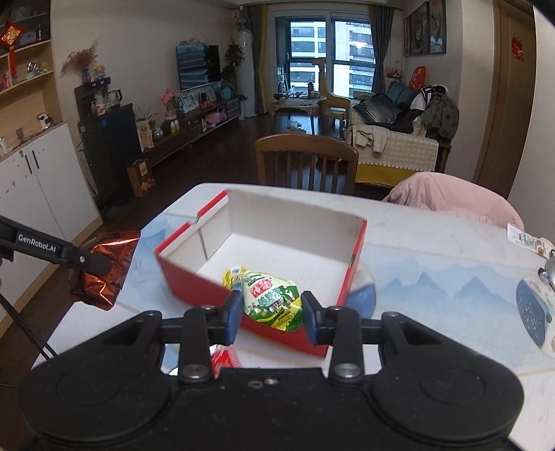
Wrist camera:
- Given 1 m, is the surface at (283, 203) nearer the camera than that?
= Yes
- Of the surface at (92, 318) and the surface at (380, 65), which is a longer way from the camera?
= surface at (380, 65)
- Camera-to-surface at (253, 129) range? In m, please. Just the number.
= 3.9
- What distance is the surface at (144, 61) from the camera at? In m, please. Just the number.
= 2.2
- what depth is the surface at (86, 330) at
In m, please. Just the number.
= 0.4
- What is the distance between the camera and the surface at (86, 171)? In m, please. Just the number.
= 1.9
